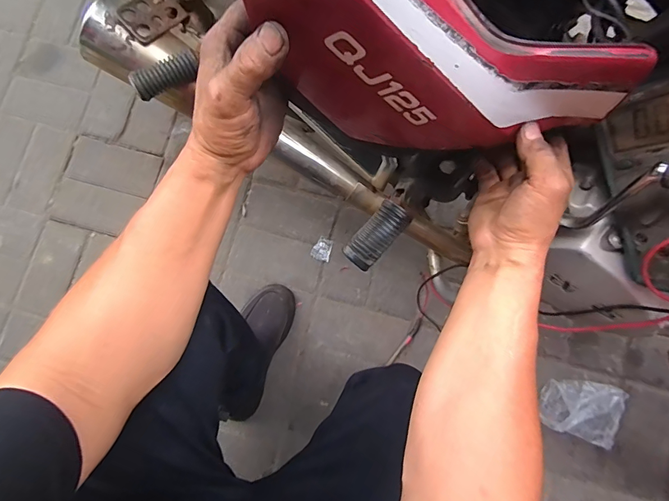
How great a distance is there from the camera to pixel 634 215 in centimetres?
36.1

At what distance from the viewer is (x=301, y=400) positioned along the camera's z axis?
78.5cm

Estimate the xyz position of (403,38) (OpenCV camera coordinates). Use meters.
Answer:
(0.040, -0.124, 0.239)

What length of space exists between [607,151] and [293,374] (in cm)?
62.6

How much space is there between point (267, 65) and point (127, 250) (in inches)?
6.53

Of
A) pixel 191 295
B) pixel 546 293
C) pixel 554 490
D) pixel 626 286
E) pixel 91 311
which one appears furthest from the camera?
pixel 554 490

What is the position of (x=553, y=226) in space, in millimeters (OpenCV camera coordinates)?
(174, -19, 330)

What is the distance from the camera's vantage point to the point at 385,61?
259 millimetres

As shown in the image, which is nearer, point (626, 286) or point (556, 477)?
point (626, 286)

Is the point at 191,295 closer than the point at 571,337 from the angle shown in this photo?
Yes

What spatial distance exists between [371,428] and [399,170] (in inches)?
13.86

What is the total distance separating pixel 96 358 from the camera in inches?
11.19

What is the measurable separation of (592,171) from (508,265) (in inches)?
6.06

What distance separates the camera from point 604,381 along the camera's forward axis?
79.0 centimetres

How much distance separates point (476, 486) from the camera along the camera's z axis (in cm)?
28.5

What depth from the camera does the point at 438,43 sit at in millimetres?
248

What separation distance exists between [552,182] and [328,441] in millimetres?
410

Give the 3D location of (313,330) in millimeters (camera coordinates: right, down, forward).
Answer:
(-43, 158, 805)

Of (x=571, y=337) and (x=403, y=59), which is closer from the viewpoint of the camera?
(x=403, y=59)

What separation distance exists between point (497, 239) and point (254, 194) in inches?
23.82

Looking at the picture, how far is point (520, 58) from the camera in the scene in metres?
0.272

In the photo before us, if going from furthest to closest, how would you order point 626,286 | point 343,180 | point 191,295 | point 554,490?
point 554,490 → point 343,180 → point 626,286 → point 191,295

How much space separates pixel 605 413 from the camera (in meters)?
0.752
